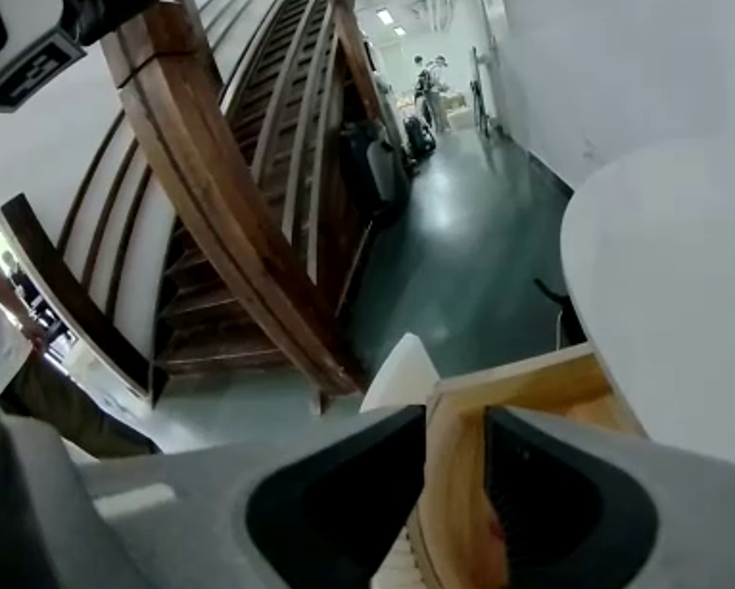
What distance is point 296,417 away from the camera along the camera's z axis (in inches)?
47.40

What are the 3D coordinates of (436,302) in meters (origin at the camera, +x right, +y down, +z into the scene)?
(0.337, 0.041, 1.399)

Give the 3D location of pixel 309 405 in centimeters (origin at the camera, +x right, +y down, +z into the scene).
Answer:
(-25.1, 46.3, 121.6)

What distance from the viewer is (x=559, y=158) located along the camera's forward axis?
1447 mm

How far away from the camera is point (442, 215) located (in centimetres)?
199.4

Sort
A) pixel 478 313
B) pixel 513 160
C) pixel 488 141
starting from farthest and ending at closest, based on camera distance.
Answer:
pixel 488 141
pixel 513 160
pixel 478 313

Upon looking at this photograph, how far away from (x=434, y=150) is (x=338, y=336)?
9.961 feet

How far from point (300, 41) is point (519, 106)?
194.4cm

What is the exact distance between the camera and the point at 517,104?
2053 mm

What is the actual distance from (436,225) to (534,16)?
152.3cm

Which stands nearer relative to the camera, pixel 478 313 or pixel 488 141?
pixel 478 313

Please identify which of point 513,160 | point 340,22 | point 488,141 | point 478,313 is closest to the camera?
point 478,313

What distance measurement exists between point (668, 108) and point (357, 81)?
2.264m

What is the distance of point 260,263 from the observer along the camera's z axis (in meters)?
0.777

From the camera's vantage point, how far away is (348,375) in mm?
1112

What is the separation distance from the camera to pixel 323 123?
159.8cm

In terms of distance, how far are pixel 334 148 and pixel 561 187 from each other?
1.546m

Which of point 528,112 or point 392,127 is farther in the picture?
point 392,127

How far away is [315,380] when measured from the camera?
1139mm

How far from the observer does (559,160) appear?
4.773 feet

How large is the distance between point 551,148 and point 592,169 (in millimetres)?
655

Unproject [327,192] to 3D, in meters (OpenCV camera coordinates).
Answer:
(-0.233, -0.547, 1.548)

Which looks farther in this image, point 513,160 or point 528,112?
point 513,160
